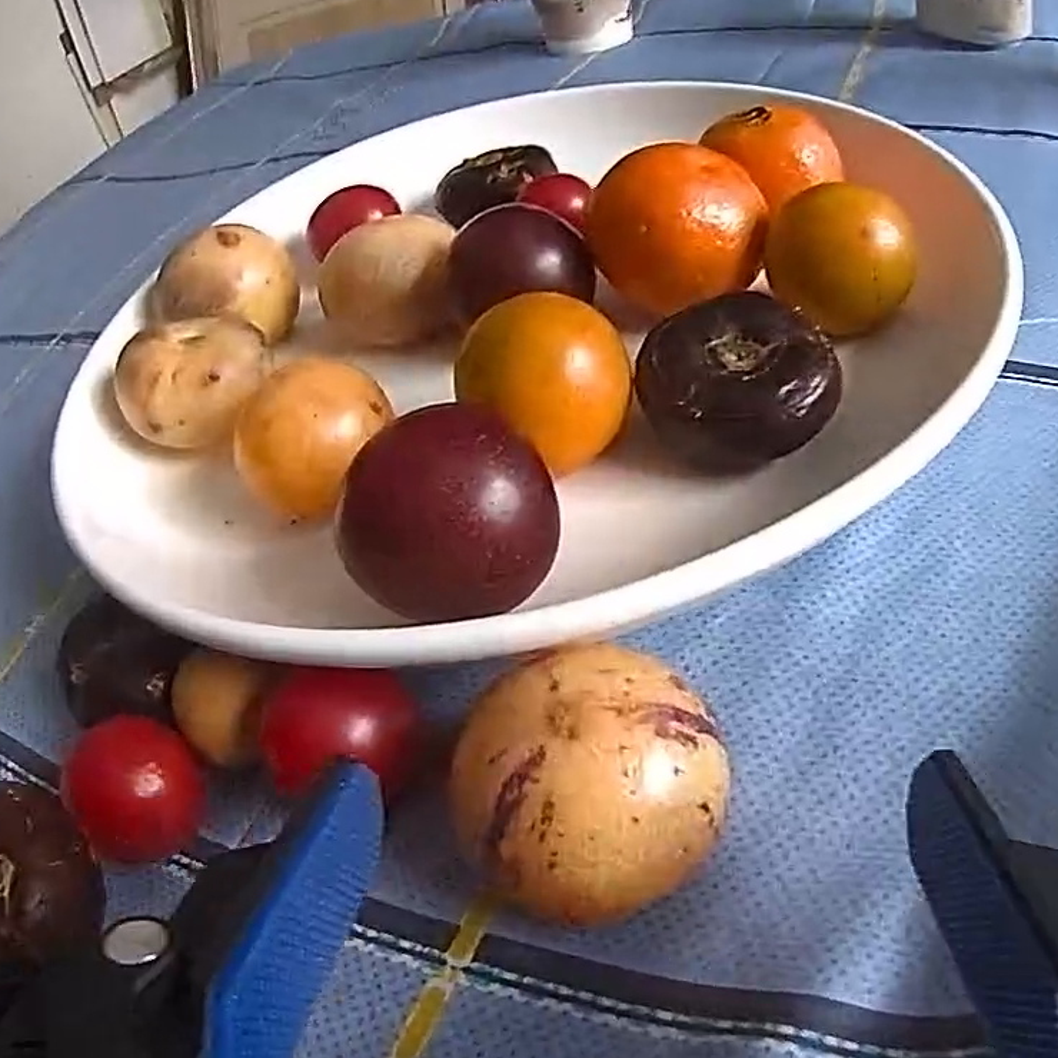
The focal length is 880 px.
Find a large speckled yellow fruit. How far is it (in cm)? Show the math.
Pixel: (589, 772)
Endpoints: (460, 848), (711, 719)
Size in the image = √((711 - 460)² + (848 - 719)²) = 282 px
True size ≈ 4.2 cm
Distance from the camera = focal length · true size / size in the image = 880 · 4.2 / 282 = 13.1 cm
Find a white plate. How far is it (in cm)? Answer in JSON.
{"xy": [787, 551], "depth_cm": 13.4}
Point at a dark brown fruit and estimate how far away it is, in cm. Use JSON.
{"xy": [3, 901], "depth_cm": 9.7}
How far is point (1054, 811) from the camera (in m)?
0.126
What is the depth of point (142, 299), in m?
0.241
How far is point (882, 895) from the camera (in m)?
0.130
